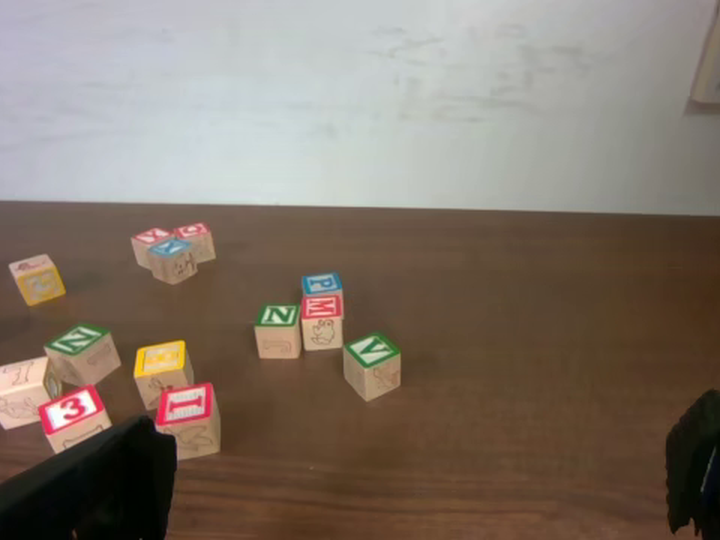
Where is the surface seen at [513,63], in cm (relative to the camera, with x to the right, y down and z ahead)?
(17.1, -22.9, 52.7)

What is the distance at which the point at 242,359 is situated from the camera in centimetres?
37.9

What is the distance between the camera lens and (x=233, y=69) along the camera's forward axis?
56.0cm

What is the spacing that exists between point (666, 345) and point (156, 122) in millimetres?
590

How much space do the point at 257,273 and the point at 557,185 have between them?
14.95 inches

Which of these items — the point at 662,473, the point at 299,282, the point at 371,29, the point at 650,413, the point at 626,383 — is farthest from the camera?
the point at 371,29

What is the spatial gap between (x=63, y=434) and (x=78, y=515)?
0.856ft

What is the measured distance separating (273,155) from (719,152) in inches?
21.32

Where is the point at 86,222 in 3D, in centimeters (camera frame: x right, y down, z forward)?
(-32.6, -5.7, 60.7)

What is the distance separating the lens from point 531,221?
589 millimetres

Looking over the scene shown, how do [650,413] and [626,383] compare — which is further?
[626,383]

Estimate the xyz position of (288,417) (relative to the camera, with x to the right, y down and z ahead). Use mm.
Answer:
(-46, 98, 327)

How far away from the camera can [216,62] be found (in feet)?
1.826

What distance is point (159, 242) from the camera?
489 millimetres

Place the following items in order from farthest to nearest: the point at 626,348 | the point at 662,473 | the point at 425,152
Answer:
the point at 425,152, the point at 626,348, the point at 662,473

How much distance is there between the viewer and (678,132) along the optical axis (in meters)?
0.545

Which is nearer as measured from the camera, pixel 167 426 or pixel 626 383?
pixel 167 426

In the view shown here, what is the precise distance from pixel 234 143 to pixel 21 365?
35.2 cm

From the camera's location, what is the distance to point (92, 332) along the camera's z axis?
365 millimetres

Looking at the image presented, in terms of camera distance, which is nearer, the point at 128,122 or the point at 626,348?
the point at 626,348

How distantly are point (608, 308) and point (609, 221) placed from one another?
20.7cm

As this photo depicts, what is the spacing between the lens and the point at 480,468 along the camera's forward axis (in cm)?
28.5

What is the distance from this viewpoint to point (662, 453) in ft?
0.941
